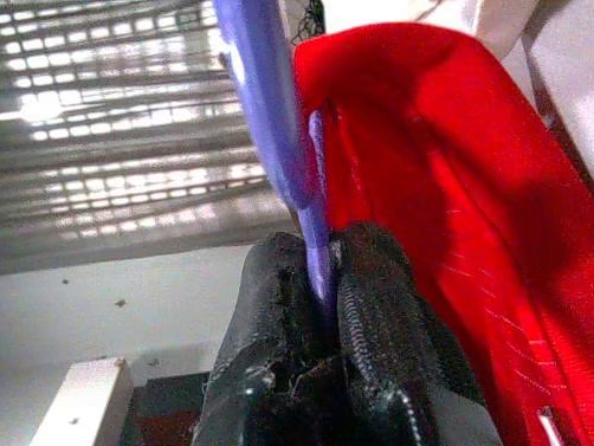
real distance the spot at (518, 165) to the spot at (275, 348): 14.2cm.
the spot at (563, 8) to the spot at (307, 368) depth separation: 11.0cm.
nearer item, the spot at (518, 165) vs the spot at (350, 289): The spot at (350, 289).
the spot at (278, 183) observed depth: 6.0cm.
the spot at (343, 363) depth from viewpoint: 6.4cm.
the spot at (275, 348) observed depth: 6.3cm.
